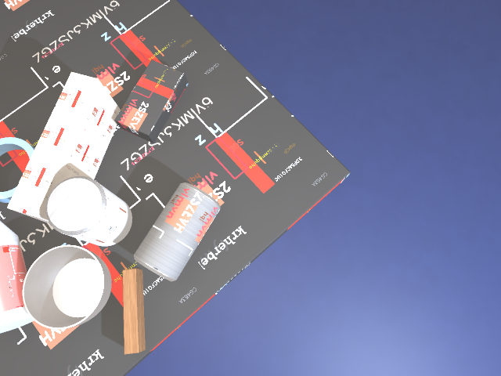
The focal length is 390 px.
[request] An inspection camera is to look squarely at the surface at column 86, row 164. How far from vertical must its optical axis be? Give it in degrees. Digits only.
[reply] 90
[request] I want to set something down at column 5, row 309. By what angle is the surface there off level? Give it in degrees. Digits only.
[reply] 29
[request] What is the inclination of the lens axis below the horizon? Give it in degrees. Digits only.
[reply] 74
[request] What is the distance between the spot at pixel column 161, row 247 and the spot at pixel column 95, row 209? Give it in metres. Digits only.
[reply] 0.092
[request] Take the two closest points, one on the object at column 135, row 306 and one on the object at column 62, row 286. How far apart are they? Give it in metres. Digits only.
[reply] 0.016
